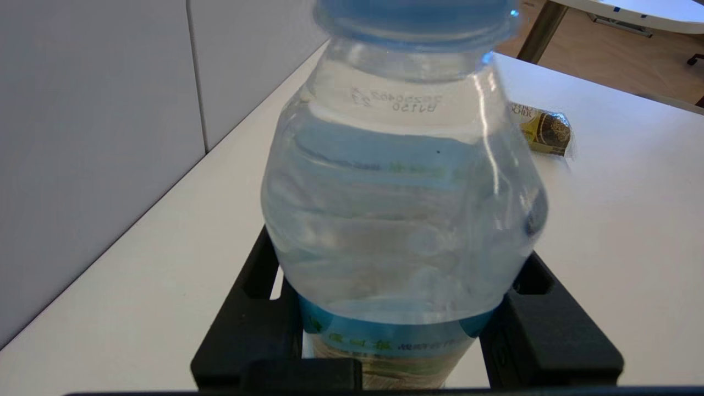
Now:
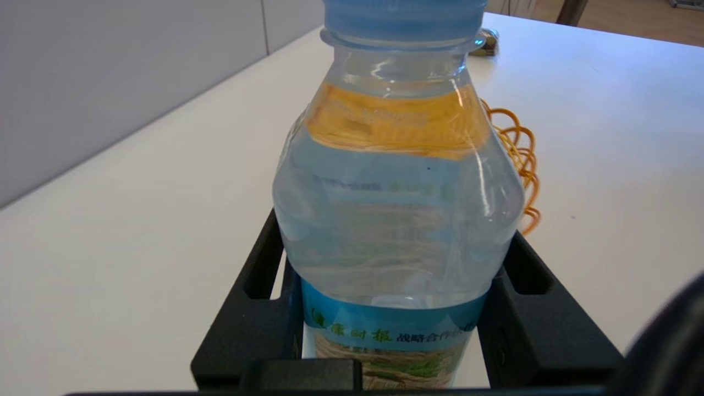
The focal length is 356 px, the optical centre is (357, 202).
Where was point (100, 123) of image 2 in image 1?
out of view
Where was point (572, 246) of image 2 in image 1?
out of view
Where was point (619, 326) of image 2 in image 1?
out of view
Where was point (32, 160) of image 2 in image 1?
out of view
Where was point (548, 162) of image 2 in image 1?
out of view
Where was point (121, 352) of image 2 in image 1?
out of view
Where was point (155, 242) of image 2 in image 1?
out of view
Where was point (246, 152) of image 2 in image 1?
out of view
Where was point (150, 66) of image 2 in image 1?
out of view
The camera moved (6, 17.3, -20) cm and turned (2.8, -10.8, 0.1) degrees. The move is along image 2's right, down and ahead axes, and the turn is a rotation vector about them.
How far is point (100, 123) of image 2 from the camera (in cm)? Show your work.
Match in image 1: out of view, so can't triangulate
Depth ≈ 31.1 cm
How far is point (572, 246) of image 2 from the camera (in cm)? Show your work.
Match in image 1: out of view, so can't triangulate
Depth ≈ 25.7 cm
